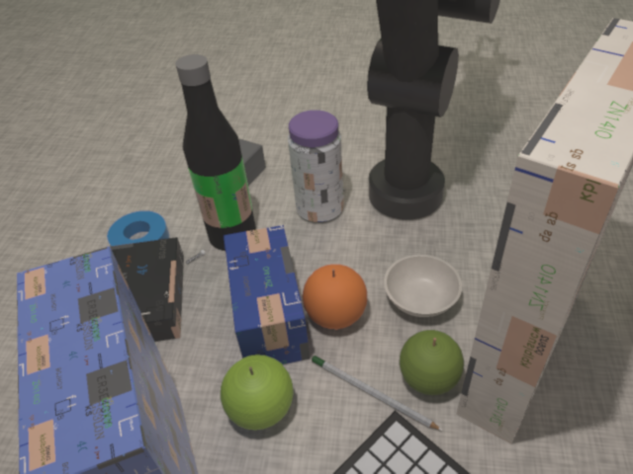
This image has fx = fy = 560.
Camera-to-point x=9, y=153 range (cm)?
85.2 cm
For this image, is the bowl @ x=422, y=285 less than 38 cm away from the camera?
No
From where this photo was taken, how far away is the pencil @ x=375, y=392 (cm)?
52.5 cm
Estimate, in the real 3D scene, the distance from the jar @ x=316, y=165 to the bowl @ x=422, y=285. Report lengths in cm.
18.1 cm
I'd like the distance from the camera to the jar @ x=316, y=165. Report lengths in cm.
63.4 cm
